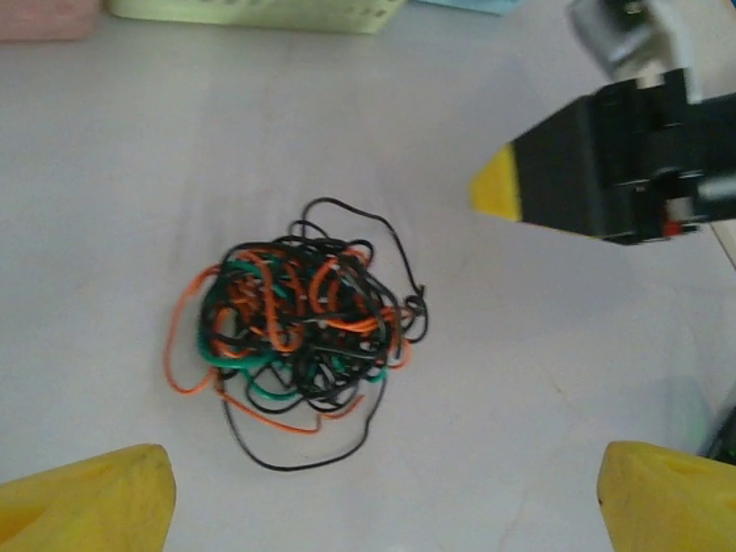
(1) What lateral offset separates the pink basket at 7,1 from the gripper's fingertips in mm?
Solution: Something like 149 millimeters left.
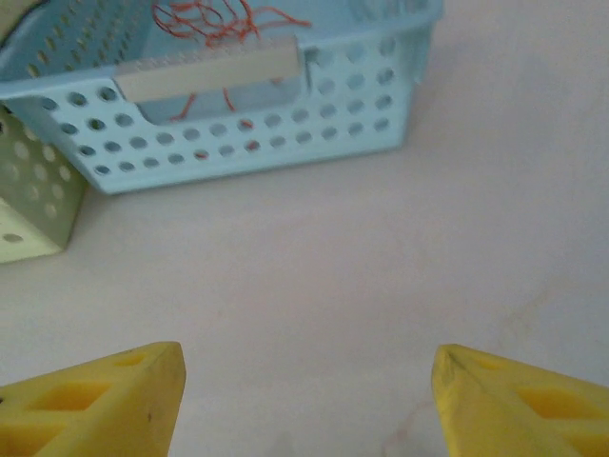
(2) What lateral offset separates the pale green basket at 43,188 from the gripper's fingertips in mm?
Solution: Something like 142 millimeters left.
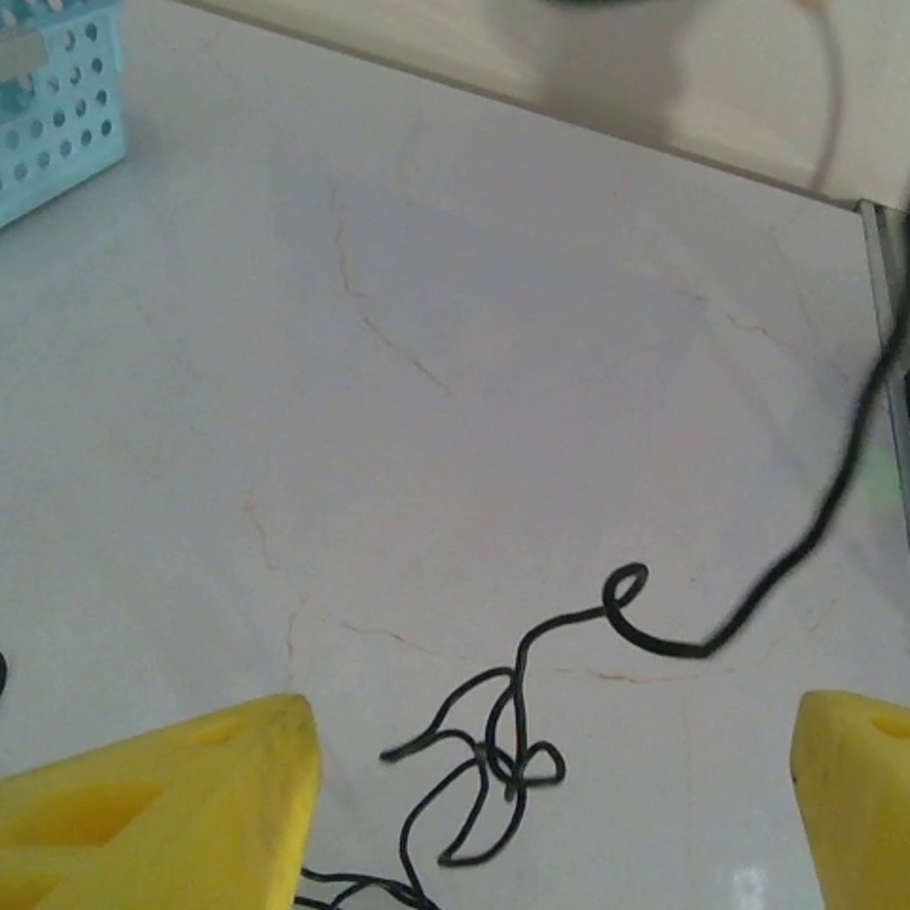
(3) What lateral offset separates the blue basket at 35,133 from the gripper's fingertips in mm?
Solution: Something like 237 millimeters left.
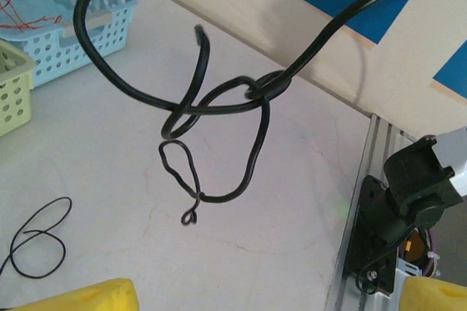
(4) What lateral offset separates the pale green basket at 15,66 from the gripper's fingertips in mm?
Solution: Something like 263 millimeters left.
